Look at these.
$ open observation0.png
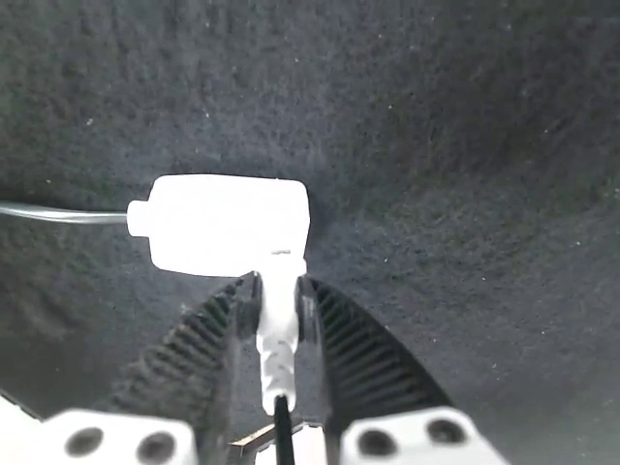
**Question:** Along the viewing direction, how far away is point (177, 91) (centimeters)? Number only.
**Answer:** 12.1

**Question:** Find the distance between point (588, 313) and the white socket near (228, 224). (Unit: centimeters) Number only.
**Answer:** 14.7

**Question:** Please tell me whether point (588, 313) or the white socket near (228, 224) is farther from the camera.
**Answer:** point (588, 313)

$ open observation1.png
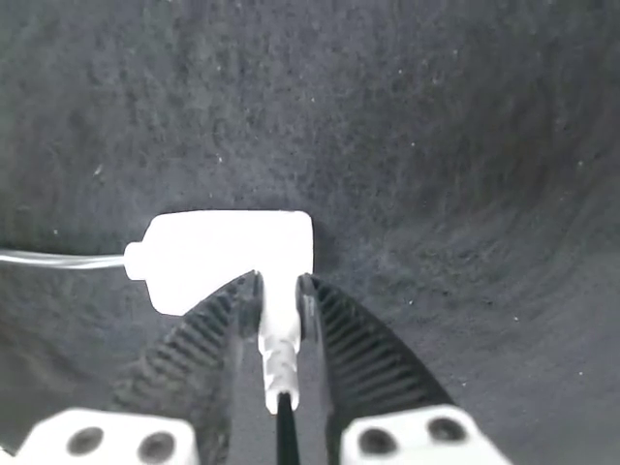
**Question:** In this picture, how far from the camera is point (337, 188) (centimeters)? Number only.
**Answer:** 12.4

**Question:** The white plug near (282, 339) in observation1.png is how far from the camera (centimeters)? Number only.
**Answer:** 12.0

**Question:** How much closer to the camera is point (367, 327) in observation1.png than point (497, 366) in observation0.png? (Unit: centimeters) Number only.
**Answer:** 9.7

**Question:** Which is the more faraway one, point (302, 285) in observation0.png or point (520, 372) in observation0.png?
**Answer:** point (520, 372) in observation0.png

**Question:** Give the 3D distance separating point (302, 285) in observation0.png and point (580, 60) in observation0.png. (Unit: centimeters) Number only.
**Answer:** 9.4

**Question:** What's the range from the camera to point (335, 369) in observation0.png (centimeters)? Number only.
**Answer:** 9.3

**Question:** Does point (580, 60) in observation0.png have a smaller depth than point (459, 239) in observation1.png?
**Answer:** yes

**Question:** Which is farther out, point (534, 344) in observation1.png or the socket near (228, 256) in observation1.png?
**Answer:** point (534, 344) in observation1.png

